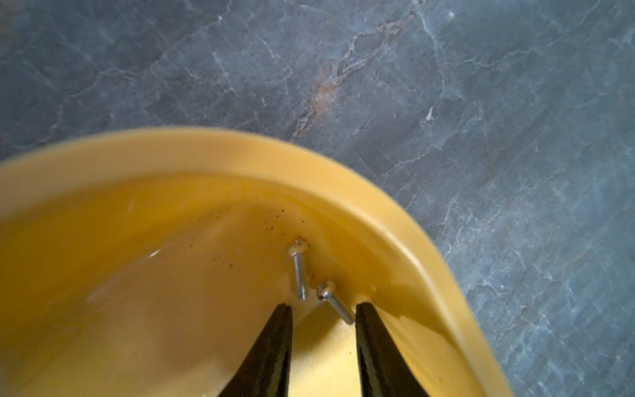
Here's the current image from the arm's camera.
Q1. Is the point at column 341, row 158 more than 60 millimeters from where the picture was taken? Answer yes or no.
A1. yes

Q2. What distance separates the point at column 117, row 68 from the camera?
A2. 84 millimeters

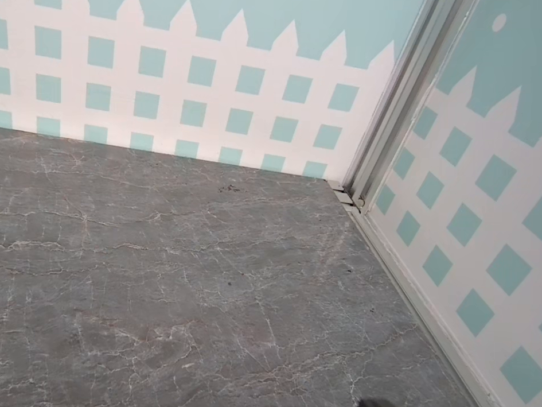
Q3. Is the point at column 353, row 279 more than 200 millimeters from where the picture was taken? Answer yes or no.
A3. yes

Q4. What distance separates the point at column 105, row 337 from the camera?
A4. 234 millimeters

